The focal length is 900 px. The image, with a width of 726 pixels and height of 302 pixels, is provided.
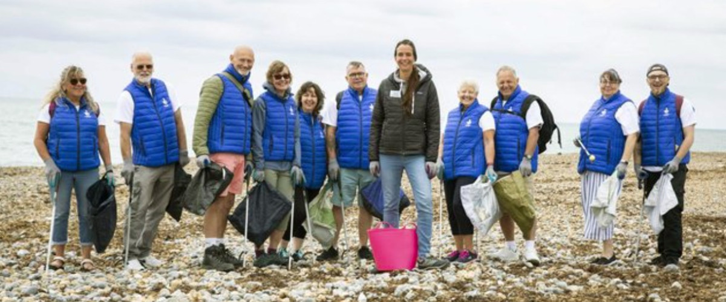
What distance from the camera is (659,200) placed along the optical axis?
30.1ft

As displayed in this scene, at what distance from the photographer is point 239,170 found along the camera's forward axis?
8828mm

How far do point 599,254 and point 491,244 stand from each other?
1.58m

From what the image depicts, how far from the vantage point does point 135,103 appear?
28.4ft

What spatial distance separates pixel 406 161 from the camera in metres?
8.79

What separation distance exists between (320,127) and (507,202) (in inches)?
81.8

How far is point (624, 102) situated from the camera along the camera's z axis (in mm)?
9062

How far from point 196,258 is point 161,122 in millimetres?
2167

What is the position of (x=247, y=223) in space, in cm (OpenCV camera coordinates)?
(-113, 70, 881)

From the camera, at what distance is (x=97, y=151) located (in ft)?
29.3

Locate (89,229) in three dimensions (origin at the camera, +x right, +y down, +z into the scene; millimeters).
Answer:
(-2715, 783, 8969)

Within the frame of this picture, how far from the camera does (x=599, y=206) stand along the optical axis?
905 centimetres

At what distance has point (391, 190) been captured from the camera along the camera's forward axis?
8898 millimetres

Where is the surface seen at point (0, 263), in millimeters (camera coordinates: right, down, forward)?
(-3842, 1189, 9578)

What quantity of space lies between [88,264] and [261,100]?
2367 mm

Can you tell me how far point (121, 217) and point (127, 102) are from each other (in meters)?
7.31

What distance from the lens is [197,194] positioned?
8633mm

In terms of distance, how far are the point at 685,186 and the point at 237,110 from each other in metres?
14.9
